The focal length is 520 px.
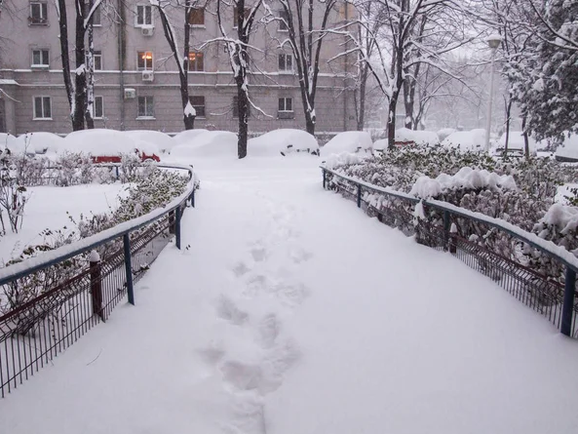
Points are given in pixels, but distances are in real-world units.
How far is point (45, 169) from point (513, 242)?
41.9ft

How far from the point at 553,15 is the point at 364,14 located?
16.7m

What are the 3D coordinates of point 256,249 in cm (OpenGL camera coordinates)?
(-48, -48, -771)

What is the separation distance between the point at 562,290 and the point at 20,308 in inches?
162

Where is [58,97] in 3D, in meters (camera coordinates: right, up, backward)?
(-16.31, 8.50, -36.64)

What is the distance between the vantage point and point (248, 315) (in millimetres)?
5152

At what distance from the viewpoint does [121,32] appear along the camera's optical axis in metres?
36.5

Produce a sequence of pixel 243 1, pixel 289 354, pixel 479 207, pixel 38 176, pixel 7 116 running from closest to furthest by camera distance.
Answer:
pixel 289 354 → pixel 479 207 → pixel 38 176 → pixel 243 1 → pixel 7 116

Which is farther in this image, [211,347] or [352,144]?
[352,144]

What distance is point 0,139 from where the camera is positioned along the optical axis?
76.2 ft

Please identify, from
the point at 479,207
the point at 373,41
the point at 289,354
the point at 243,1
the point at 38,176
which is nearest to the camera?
the point at 289,354

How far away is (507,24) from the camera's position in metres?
21.8

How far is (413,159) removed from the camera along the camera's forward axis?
35.8 feet

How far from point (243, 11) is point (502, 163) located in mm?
16210

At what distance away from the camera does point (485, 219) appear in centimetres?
518

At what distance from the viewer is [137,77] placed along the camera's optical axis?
36.9m

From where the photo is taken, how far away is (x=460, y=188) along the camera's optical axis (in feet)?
22.2

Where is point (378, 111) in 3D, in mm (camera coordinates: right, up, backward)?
(13857, 16265, -79889)

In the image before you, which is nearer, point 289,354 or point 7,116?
point 289,354

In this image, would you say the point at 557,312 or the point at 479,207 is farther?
the point at 479,207

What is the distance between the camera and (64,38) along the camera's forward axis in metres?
22.9

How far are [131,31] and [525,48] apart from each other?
26398 mm

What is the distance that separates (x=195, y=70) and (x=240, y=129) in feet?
53.8
